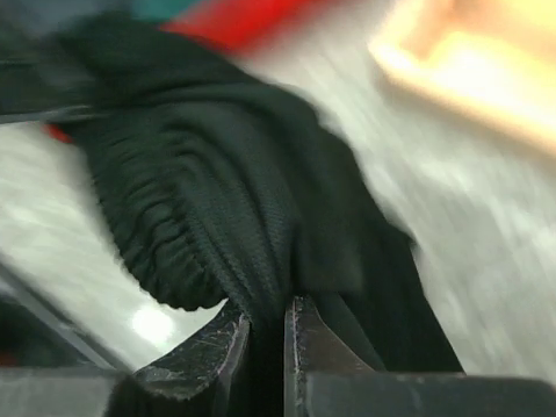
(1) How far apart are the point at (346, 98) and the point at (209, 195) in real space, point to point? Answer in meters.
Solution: 0.365
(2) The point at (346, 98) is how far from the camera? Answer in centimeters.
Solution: 47.4
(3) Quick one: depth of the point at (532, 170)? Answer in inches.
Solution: 16.1
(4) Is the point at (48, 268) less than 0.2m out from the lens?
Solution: No.
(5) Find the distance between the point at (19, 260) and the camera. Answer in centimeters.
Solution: 50.5
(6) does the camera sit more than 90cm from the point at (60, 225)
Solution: No.
